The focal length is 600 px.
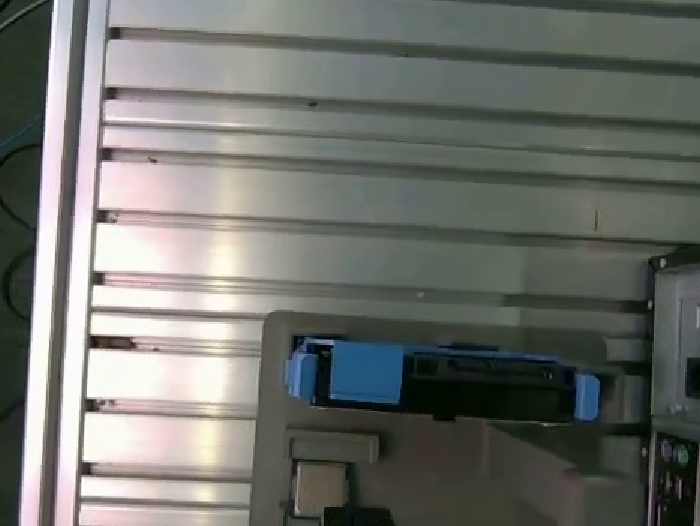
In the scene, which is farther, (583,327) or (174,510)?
(583,327)

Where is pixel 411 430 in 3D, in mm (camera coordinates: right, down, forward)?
(38, 104, 365)

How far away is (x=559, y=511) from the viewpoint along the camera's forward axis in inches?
9.67

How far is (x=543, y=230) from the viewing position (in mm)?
397

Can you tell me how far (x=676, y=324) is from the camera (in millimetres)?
381

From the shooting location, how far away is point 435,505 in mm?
362

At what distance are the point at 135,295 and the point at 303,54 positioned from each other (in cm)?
19.1

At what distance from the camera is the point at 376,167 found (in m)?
0.396

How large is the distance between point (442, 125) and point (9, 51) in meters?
1.178

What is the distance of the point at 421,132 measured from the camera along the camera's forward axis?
39.8cm

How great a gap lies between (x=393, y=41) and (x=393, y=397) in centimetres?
27.0

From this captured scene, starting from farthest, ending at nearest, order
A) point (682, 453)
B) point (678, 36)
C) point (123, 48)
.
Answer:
point (678, 36)
point (123, 48)
point (682, 453)

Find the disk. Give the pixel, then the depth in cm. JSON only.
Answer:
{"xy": [438, 378], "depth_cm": 22.3}

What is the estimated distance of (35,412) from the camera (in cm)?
35.4

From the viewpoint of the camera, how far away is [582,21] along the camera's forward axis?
1.362ft

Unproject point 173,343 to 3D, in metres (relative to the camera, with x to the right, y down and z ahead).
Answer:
(-0.112, 0.051, 0.370)

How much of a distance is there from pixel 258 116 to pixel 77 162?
0.121 metres

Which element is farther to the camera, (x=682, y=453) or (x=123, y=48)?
(x=123, y=48)
